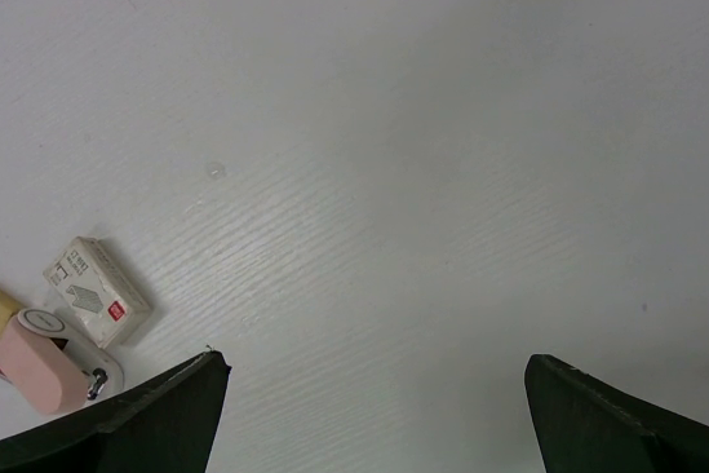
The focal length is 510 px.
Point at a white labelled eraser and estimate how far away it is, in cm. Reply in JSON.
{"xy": [96, 291], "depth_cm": 26.5}
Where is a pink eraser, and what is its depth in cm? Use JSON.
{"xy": [35, 361], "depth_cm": 24.9}
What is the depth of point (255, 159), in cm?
26.4
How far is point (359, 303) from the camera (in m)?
0.26
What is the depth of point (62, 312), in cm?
28.6
